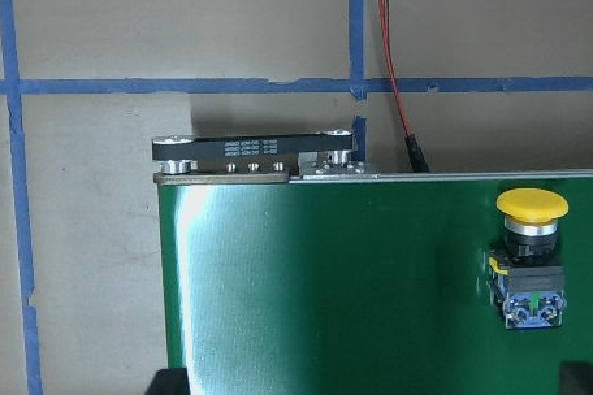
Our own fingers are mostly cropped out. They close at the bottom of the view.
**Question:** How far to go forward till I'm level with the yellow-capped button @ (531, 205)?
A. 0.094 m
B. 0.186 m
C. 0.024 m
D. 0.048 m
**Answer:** B.

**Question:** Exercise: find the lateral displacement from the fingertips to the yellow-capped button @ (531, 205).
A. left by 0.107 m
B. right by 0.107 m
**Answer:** B.

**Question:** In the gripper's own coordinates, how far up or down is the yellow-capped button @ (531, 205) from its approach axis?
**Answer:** Up by 0.013 m

